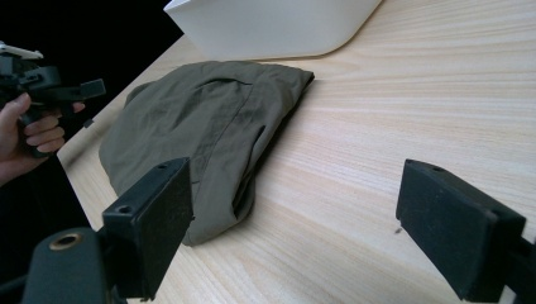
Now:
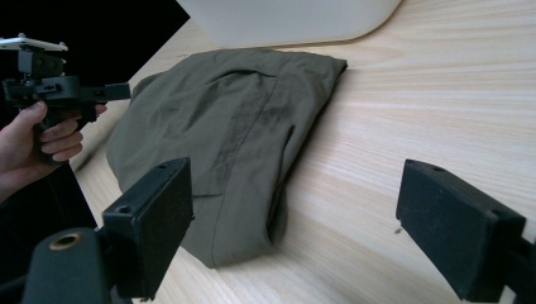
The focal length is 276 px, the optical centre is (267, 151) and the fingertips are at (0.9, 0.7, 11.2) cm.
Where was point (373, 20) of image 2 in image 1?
[340, 39]
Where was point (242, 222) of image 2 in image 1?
[213, 202]
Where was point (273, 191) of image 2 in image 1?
[242, 178]
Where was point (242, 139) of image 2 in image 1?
[218, 136]
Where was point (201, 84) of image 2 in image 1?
[187, 90]
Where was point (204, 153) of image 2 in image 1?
[185, 147]
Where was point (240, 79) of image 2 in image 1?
[221, 86]
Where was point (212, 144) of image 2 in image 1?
[192, 139]
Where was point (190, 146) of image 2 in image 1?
[174, 142]
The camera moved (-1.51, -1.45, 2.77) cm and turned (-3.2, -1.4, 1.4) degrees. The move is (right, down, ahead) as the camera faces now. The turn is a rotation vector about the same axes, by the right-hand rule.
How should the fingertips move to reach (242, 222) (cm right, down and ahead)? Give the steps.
In image 1: (213, 202)
Lens distortion: small
With the camera's turn undone = (213, 202) rotated by (3.2, 1.4, -1.4) degrees = (221, 187)
Shift in y = 187 - 222 = -35 px
Pixels from centre = 187 - 151 = 36 px
Depth = (focal length × move down - pixels from centre × move ahead) / shift = (276 × (-1.45) - 36 × 2.77) / (-35) = (-400.2 - 99.72) / (-35) = -499.92 / (-35) = 14.3 cm
Right of the camera = (x - centre x) × depth / focal length = (242 - 267) × 14.3 / 276 = -1.3 cm
Down from the camera = (y - centre y) × depth / focal length = (222 - 151) × 14.3 / 276 = 3.7 cm
From the fingertips = (right, down, depth) - fingertips = (-1.3, 3.7, 14.3) - (0.9, 0.7, 11.2) = (-2.2, 3.0, 3.1) cm
Between the fingers? no
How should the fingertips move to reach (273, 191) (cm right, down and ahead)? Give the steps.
In image 1: (242, 178)
Lens distortion: small
With the camera's turn undone = (242, 178) rotated by (3.2, 1.4, -1.4) degrees = (249, 163)
Shift in y = 163 - 191 = -28 px
Pixels from centre = 163 - 151 = 12 px
Depth = (focal length × move down - pixels from centre × move ahead) / shift = (276 × (-1.45) - 12 × 2.77) / (-28) = (-400.2 - 33.24) / (-28) = -433.44 / (-28) = 15.5 cm
Right of the camera = (x - centre x) × depth / focal length = (273 - 267) × 15.5 / 276 = 0.3 cm
Down from the camera = (y - centre y) × depth / focal length = (191 - 151) × 15.5 / 276 = 2.2 cm
From the fingertips = (right, down, depth) - fingertips = (0.3, 2.2, 15.5) - (0.9, 0.7, 11.2) = (-0.6, 1.5, 4.3) cm
Between the fingers? no
